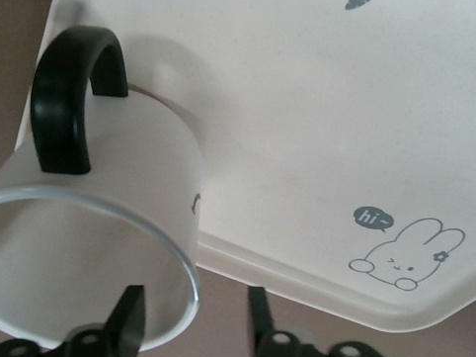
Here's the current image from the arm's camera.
| tool tip to the cup located at x=82, y=231 | 81 mm |
